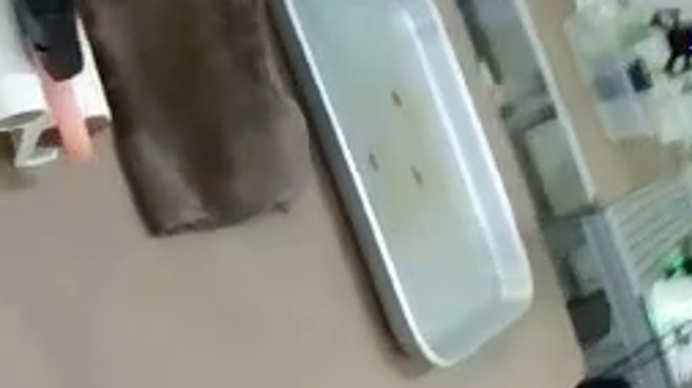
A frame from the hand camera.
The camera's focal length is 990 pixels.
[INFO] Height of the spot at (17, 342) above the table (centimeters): 0.0
